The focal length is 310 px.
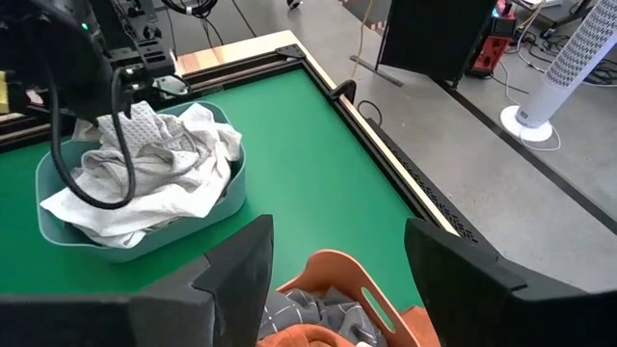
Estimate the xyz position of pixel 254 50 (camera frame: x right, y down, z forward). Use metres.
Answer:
(-0.161, -0.338, 0.842)

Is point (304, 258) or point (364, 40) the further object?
point (364, 40)

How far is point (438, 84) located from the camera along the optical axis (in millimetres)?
2225

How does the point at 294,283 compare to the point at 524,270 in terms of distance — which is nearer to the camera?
the point at 524,270

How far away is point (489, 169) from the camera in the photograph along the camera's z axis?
1761 mm

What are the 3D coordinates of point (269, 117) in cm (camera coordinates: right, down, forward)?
(-9.8, -13.1, 69.6)

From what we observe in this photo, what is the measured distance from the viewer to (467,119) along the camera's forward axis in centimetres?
202.3

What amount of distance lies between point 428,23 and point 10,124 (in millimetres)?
2072

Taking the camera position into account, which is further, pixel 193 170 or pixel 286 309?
pixel 193 170

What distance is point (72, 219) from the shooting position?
0.404 metres

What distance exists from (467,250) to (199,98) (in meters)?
0.743

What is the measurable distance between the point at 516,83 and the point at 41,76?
2726 mm

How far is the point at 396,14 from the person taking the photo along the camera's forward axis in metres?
1.975

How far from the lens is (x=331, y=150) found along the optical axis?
0.647 m

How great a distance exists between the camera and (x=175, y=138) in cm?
49.2

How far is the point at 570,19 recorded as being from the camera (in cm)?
263.7

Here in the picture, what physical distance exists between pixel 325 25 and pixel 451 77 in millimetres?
1125

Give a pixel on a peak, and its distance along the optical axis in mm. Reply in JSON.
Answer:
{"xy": [143, 115], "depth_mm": 477}
